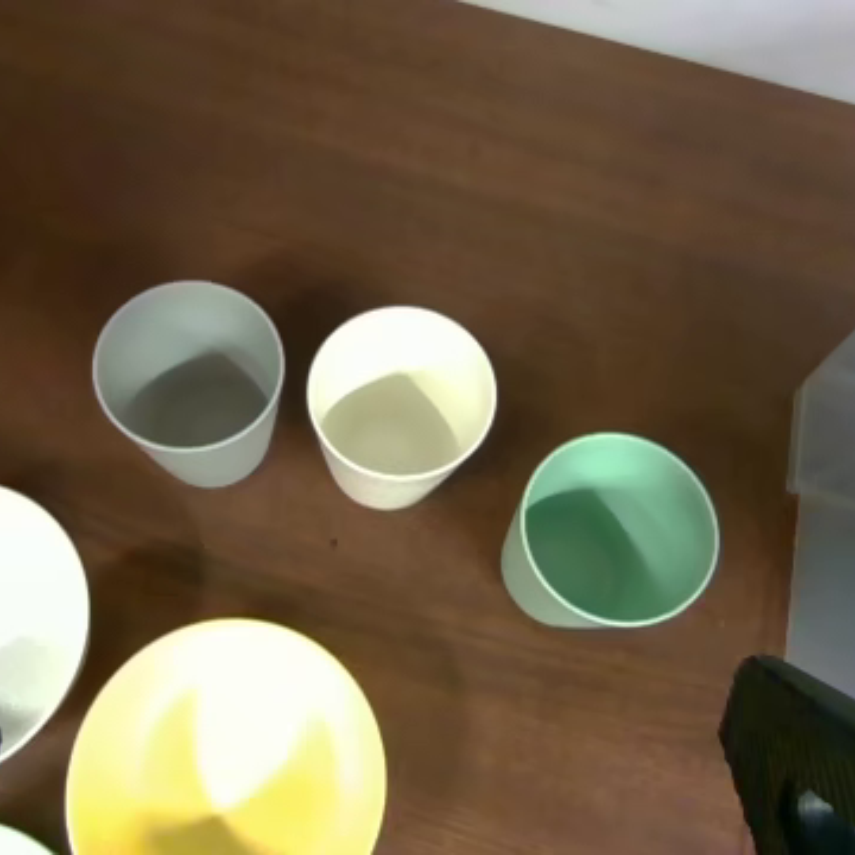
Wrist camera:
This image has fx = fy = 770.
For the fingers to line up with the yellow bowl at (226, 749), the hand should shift 0.060 m left.
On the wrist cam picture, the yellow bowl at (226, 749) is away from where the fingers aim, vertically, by 0.199 m down.
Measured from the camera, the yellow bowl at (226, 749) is 0.333 m away.
